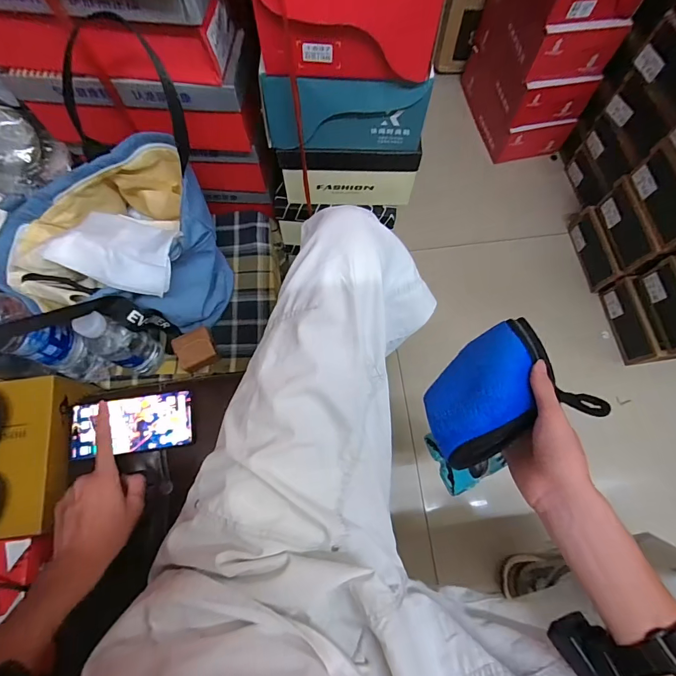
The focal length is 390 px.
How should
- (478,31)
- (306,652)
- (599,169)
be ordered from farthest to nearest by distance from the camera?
(478,31)
(599,169)
(306,652)

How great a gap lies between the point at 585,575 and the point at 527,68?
1.088 meters

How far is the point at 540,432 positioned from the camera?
14.90 inches

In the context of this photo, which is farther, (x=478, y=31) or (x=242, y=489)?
(x=478, y=31)

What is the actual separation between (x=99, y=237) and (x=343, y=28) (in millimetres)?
363

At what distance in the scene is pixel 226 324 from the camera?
2.113 ft

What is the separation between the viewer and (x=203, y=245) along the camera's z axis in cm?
54.7

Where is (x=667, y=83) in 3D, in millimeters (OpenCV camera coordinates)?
(678, -525, 811)

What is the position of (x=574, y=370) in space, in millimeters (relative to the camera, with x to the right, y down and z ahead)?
(677, 93, 1127)

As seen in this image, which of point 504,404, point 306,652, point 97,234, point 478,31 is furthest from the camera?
point 478,31

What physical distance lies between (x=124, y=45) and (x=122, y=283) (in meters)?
0.288

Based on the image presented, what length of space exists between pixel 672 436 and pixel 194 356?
3.809ft

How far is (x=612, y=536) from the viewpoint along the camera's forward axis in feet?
1.067

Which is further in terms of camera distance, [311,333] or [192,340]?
[192,340]

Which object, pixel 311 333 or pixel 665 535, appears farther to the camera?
pixel 665 535

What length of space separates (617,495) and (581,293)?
0.675 m

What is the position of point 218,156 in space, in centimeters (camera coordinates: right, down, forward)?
(-19.0, -28.8, 62.6)

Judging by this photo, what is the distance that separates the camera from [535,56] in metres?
0.925

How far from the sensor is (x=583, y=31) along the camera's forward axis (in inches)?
35.27

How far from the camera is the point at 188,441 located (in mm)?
520

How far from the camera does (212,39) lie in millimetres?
449

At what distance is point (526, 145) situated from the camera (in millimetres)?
1160

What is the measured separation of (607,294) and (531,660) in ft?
2.931
